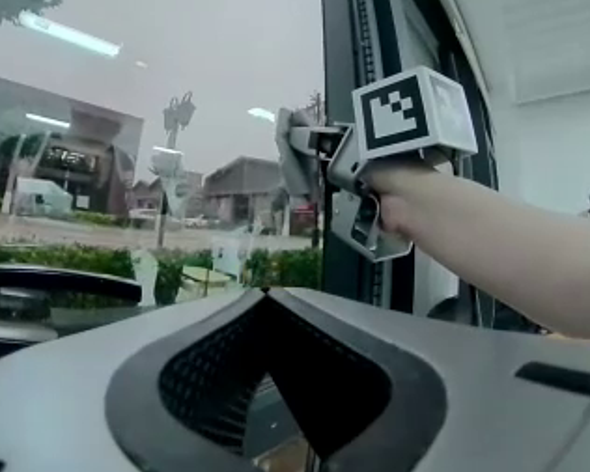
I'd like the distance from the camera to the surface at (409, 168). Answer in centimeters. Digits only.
22.2
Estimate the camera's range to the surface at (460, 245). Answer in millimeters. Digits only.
208
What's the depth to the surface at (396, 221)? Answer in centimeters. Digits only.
24.0
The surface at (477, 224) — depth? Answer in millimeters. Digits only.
198
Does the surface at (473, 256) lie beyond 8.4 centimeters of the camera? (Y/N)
Y
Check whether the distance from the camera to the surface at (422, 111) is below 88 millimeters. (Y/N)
N
